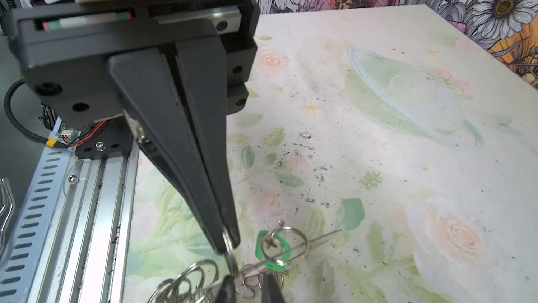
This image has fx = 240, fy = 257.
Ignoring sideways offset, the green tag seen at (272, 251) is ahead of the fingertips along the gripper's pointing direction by 0.13 m.
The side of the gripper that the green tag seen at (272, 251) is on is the right.
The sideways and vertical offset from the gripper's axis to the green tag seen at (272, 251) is 0.03 m right and 0.13 m down.
